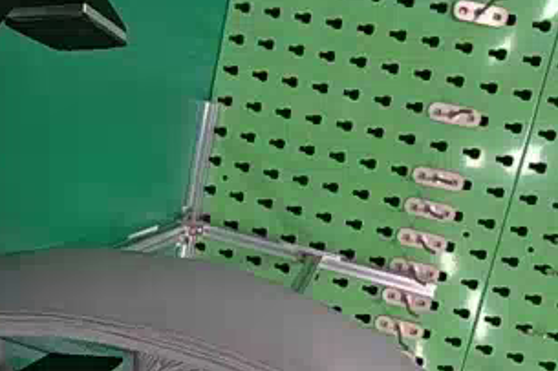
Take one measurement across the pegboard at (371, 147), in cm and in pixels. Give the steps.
Actual size ≈ 45.7 cm
Opposite edges: (228, 107), (511, 186)
Apparent size = sqrt((511 - 228)^2 + (186 - 107)^2) = 294 px
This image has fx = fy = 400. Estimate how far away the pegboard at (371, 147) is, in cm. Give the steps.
Depth = focal length * actual size / apparent size = 400 * 45.7 / 294 = 62.2 cm
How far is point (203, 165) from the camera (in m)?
0.64
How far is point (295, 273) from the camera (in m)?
0.65
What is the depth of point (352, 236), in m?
0.63
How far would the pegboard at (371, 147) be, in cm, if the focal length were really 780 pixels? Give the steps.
Depth = focal length * actual size / apparent size = 780 * 45.7 / 294 = 121.2 cm
